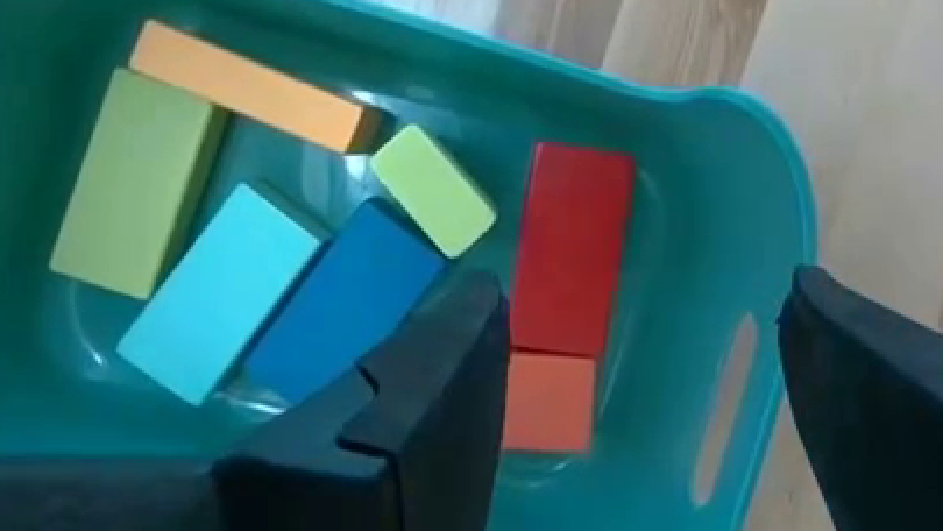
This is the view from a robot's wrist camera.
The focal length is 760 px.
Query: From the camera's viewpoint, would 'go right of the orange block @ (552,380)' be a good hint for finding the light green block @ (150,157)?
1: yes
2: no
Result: 2
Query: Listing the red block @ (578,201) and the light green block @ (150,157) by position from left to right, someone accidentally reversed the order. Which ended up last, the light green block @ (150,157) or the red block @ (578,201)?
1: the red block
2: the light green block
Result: 2
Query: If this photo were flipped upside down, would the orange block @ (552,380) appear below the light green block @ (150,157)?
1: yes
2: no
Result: 2
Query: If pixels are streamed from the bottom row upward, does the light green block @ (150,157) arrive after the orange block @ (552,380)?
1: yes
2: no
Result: 1
